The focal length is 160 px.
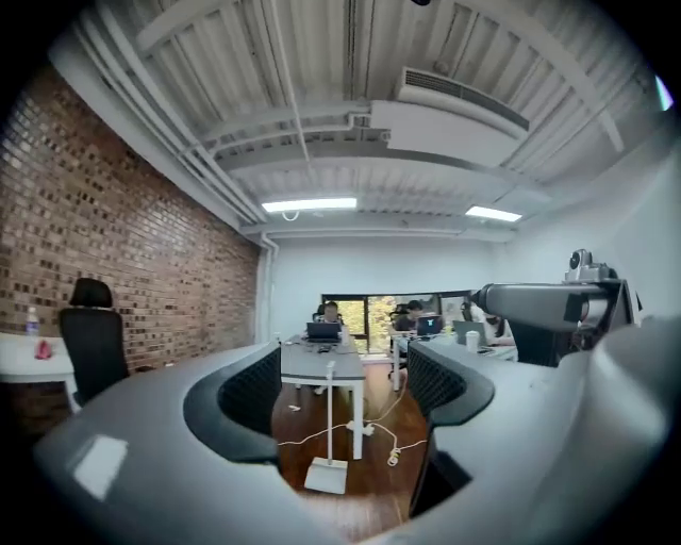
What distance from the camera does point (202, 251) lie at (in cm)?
169.9

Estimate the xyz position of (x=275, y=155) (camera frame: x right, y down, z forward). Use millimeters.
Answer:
(-762, -1243, 1497)

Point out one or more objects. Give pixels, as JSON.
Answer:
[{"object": "dustpan", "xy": [328, 475]}]

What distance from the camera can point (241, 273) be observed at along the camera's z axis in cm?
258.1

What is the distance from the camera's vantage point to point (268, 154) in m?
1.504

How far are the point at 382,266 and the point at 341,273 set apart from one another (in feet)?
2.834

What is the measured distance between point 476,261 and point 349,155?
3.758m

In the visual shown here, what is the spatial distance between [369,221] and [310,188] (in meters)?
1.113

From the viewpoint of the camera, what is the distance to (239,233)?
253.8cm

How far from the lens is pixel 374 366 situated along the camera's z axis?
2.687 metres

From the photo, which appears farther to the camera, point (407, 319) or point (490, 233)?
point (490, 233)

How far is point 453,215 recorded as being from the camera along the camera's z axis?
301.7 cm

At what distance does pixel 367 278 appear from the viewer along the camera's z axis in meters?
3.205

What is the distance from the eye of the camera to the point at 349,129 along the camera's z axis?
3.606ft

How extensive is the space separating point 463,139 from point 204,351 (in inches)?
147.03

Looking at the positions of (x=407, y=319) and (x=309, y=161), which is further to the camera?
(x=407, y=319)

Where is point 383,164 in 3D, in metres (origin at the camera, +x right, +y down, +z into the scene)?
(0.437, -1.122, 1.546)

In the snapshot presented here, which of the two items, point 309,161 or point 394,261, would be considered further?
point 394,261
